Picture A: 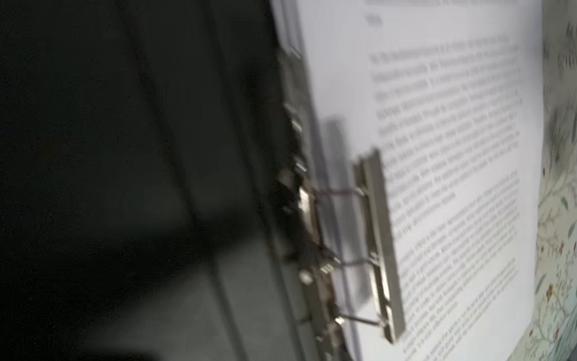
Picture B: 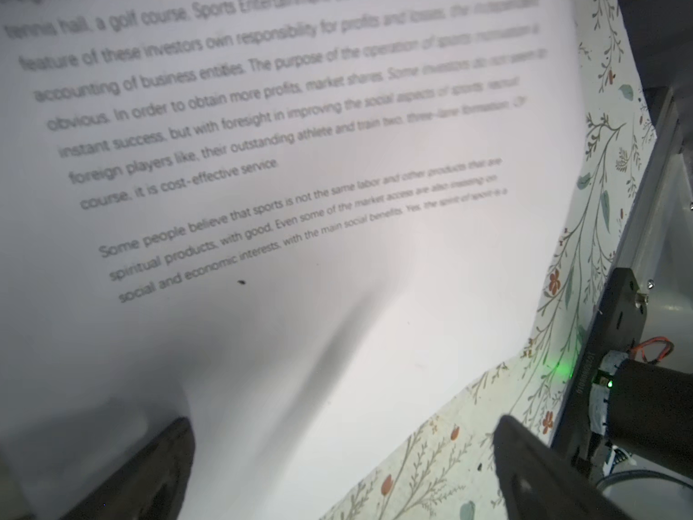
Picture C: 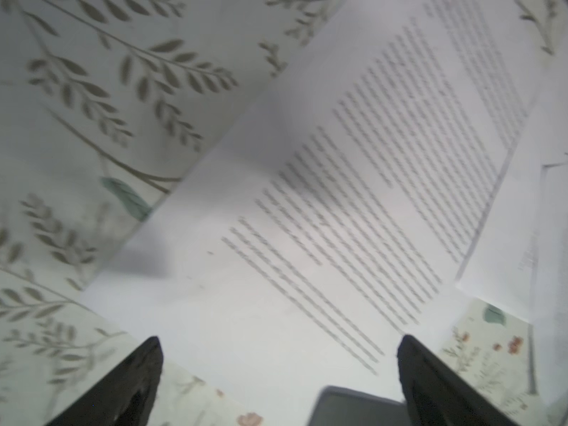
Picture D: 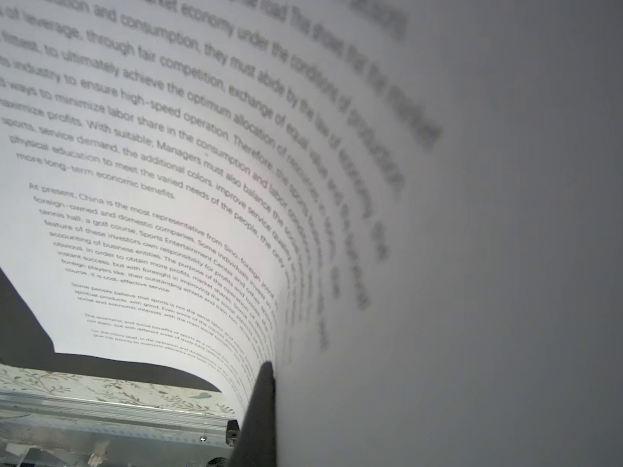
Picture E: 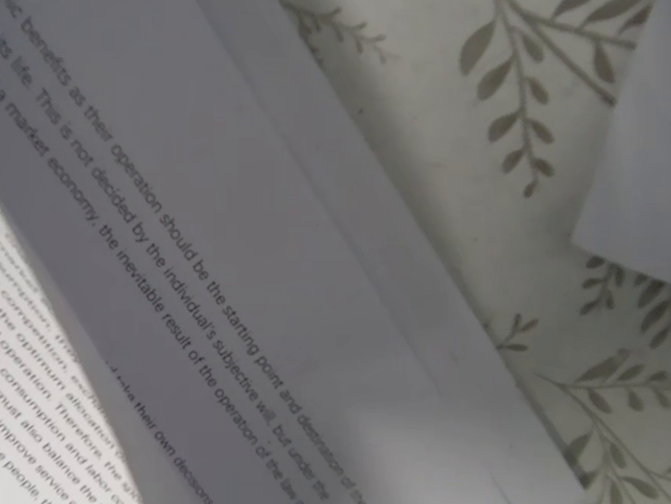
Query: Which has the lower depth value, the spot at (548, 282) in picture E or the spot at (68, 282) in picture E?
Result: That would be the spot at (68, 282) in picture E.
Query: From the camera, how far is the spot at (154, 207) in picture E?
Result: Looks like 110 millimeters.
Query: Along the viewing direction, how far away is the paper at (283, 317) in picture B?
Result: Depth: 109 millimeters.
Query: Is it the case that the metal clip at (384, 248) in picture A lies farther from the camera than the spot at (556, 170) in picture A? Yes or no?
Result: No
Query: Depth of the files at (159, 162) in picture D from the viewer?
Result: Roughly 88 millimeters.
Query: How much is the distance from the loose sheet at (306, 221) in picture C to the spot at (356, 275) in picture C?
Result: Just about 49 millimeters.
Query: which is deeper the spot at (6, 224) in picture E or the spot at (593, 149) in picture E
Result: The spot at (593, 149) in picture E, it's more distant.
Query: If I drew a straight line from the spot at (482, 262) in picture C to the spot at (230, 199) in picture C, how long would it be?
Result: Roughly 196 millimeters in a straight line.
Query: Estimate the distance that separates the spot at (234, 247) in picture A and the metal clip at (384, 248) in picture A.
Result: I get 58 millimeters.
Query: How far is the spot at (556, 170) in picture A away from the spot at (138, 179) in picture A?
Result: approx 342 millimeters
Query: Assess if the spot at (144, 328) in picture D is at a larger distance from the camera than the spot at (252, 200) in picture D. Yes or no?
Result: Yes
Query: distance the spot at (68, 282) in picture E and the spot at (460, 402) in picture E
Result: They're about 96 millimeters apart.
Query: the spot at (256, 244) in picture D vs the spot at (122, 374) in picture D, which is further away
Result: I think the spot at (122, 374) in picture D.
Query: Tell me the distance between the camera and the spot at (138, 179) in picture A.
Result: 94 millimeters, roughly.
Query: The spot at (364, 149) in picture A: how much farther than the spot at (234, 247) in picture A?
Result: Close to 25 millimeters.
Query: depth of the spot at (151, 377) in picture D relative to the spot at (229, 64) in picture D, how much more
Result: Looks like 148 millimeters.
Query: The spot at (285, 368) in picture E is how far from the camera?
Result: The camera is 121 millimeters from the spot at (285, 368) in picture E.
